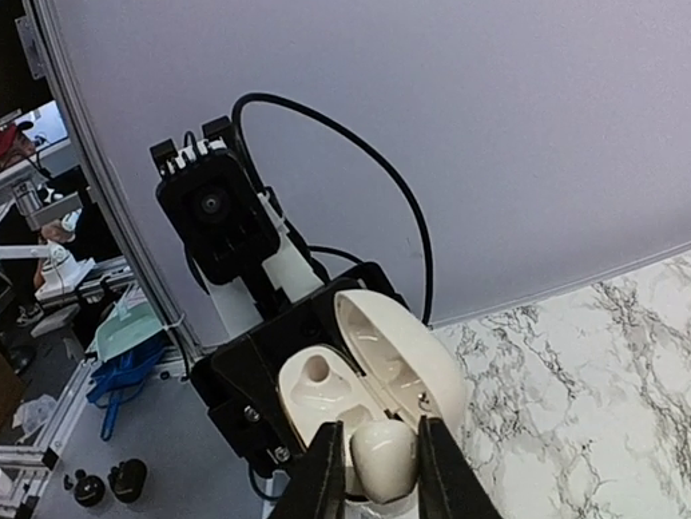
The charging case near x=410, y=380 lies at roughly 11.3 cm from the camera.
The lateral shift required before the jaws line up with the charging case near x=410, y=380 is 0.7 cm right.
